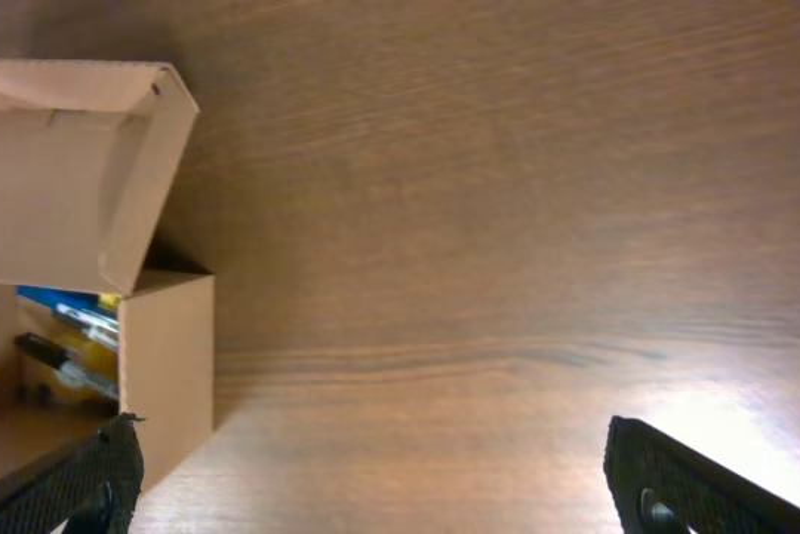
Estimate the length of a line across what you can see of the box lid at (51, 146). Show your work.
Real size ≈ 14.5 cm
Opposite edges: (49, 285), (53, 61)
Size in the image = √((53 - 49)² + (285 - 61)²) = 224 px
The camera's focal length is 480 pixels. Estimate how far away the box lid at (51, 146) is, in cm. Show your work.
Depth = focal length · real size / size in the image = 480 · 14.5 / 224 = 31.1 cm
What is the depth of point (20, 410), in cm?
41.1
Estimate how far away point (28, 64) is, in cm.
30.8
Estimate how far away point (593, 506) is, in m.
0.339
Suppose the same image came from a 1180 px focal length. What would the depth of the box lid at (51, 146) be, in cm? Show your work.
Depth = focal length · real size / size in the image = 1180 · 14.5 / 224 = 76.4 cm
